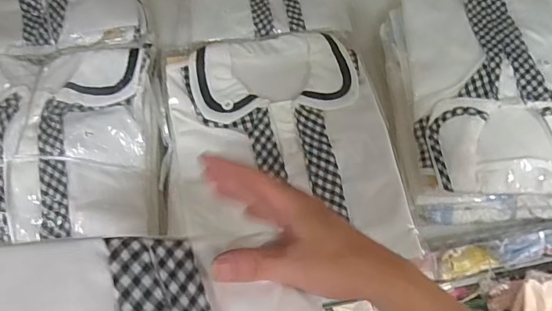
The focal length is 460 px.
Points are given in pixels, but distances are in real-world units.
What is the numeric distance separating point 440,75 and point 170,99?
0.315 m

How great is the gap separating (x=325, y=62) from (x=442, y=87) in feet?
0.458

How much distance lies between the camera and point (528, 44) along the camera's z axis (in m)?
0.563

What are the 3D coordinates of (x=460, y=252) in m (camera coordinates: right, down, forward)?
(0.477, 0.249, 1.195)

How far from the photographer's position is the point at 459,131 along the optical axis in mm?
516

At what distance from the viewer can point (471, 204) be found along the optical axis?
1.742 ft

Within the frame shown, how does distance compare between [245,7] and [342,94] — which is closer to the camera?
[342,94]

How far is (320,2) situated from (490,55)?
25.6cm

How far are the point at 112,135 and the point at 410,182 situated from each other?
33.5 cm

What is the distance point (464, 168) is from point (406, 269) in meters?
0.224

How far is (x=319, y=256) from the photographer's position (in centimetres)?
30.2

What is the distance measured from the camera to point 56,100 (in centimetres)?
50.6

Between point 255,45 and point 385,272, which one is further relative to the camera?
point 255,45

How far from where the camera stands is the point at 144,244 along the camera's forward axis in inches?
10.64

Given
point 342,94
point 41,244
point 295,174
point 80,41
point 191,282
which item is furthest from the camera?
point 80,41

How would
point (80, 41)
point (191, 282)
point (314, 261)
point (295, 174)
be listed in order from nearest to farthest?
1. point (191, 282)
2. point (314, 261)
3. point (295, 174)
4. point (80, 41)

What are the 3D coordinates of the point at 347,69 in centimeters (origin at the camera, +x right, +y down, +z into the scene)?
(8.3, -10.0, 53.7)

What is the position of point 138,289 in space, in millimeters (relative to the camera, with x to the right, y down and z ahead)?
(-74, 73, 251)

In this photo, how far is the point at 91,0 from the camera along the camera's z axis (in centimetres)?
62.6

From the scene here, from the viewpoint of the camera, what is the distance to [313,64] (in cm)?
53.4

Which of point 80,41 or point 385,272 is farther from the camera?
point 80,41

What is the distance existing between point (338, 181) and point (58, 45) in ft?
1.364

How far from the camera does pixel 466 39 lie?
0.568 meters
